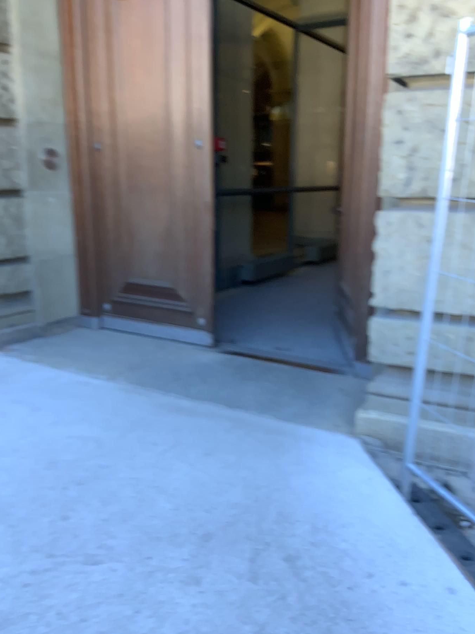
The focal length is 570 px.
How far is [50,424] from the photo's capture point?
305 centimetres

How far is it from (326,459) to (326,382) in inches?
38.3

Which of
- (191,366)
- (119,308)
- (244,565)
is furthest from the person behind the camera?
(119,308)

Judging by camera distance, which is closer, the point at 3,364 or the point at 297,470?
the point at 297,470

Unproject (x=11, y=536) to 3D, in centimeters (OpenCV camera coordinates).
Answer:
(-87, 84, 217)

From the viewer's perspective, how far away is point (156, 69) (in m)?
4.03

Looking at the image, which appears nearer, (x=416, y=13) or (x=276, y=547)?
(x=276, y=547)

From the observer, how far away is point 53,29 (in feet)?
14.1

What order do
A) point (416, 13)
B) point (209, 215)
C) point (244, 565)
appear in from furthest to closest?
point (209, 215), point (416, 13), point (244, 565)

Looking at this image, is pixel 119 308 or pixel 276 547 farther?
pixel 119 308

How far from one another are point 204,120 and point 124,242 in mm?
1151

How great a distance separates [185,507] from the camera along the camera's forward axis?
91.9 inches

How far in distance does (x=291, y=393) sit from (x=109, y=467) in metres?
1.22

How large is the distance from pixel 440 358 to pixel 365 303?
2.33ft

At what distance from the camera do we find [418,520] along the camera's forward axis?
7.87ft

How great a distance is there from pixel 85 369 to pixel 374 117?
2.39 metres

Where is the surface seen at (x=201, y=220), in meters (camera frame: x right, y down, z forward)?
(-0.26, -0.69, 4.11)

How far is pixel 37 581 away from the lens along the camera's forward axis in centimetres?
195

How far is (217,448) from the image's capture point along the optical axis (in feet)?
9.14

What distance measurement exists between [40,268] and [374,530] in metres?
3.38

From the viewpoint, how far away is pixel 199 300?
4.26 m

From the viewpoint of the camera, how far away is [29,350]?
423cm

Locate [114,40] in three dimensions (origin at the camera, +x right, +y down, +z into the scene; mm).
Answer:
(-899, -2016, 4169)
